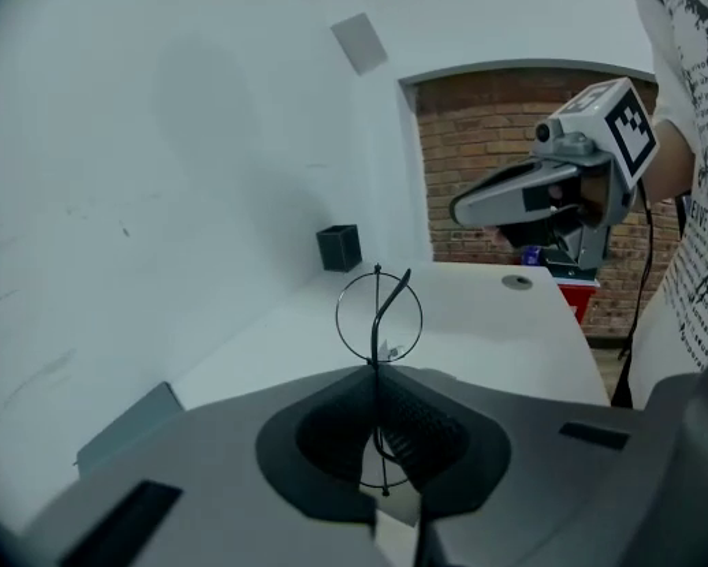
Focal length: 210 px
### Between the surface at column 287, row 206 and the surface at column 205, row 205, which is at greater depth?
The surface at column 287, row 206, I'd say.

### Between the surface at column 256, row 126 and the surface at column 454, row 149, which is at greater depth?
The surface at column 454, row 149, I'd say.

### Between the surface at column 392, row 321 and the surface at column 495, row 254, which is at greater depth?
The surface at column 495, row 254, I'd say.

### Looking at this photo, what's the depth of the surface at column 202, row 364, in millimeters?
Estimated at 347 millimetres.

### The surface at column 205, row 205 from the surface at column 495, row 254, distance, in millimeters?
Just about 1194 millimetres.

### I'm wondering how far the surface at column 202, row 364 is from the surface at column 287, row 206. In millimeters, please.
About 399 millimetres, straight-line.

